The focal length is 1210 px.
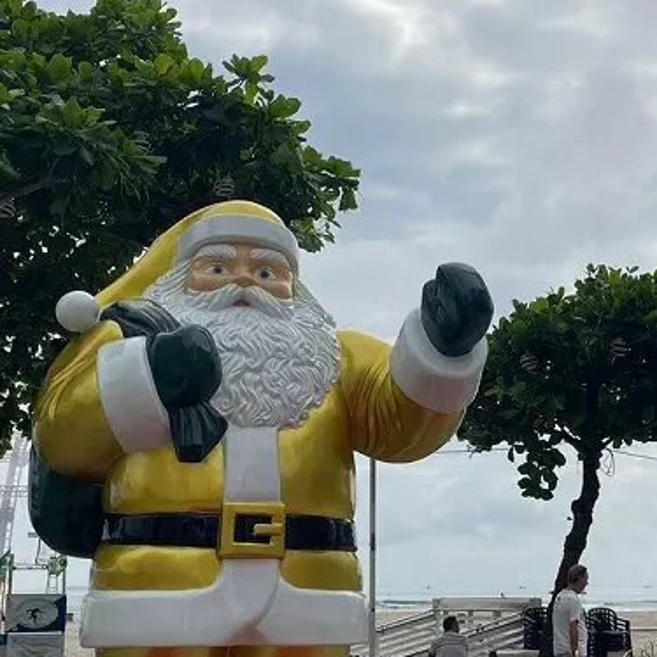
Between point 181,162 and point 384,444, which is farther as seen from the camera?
point 181,162

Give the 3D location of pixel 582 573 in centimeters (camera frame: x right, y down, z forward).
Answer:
(255, 247, 1229)

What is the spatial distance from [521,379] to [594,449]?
51.7 inches

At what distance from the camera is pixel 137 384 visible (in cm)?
490

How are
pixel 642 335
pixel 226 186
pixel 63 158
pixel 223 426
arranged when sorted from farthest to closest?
pixel 642 335 > pixel 63 158 > pixel 226 186 > pixel 223 426

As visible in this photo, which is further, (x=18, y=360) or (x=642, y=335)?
(x=642, y=335)

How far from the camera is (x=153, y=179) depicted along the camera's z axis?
9.18 metres

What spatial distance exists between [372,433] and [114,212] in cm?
444

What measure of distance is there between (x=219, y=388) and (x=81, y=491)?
35.7 inches

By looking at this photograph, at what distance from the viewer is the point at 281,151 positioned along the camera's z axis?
9.50 metres

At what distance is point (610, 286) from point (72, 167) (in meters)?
9.45

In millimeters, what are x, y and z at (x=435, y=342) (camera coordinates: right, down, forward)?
(434, 60, 5026)

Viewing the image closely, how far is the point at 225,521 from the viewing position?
4.90 metres

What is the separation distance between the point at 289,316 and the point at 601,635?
11.4 metres

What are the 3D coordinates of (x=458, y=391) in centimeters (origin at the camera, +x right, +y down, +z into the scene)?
(54, 27, 513)

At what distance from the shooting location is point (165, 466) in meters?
4.98

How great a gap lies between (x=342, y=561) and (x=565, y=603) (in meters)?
6.67

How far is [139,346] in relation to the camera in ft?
16.4

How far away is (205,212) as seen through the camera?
567 centimetres

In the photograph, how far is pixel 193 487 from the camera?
16.2 feet

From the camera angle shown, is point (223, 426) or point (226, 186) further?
point (226, 186)

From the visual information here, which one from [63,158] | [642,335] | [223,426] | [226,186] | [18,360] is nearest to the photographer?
[223,426]

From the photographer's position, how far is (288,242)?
18.7 feet
